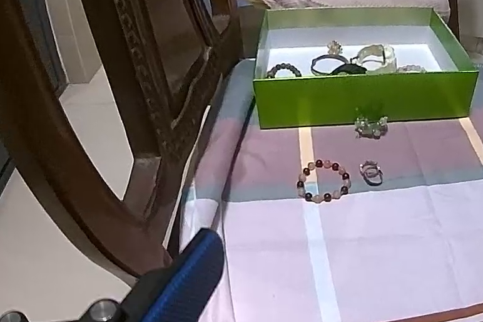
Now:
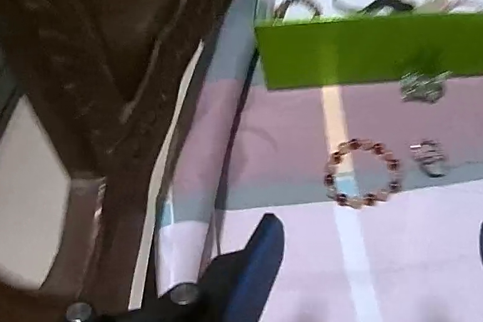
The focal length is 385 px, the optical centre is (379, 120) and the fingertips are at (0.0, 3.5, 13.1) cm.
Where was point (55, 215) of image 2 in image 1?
[123, 180]
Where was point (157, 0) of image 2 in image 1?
[189, 57]
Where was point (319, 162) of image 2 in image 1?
[294, 174]
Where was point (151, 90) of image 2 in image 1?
[186, 116]
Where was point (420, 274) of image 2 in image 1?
[357, 244]
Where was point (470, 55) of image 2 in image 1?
[408, 105]
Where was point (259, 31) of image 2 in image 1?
[256, 84]
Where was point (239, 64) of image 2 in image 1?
[241, 108]
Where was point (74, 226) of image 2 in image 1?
[138, 183]
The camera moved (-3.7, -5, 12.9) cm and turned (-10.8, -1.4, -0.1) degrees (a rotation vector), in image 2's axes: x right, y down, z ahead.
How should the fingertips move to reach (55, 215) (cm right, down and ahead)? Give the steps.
In image 1: (123, 180)
Lens distortion: too large to triangulate
Depth by eye ≈ 13.8 cm
Right of the camera ≈ -16.4 cm
Down from the camera ≈ 4.8 cm
Offset = (right, down, depth) - fingertips = (-16.4, 4.8, 13.8) - (0.0, 3.5, 13.1) = (-16.4, 1.3, 0.7) cm
Between the fingers? no
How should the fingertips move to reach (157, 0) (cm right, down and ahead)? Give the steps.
In image 1: (189, 57)
Lens distortion: too large to triangulate
Depth by eye ≈ 22.2 cm
Right of the camera ≈ -15.1 cm
Down from the camera ≈ -8.2 cm
Offset = (right, down, depth) - fingertips = (-15.1, -8.2, 22.2) - (0.0, 3.5, 13.1) = (-15.1, -11.7, 9.1) cm
Between the fingers? no
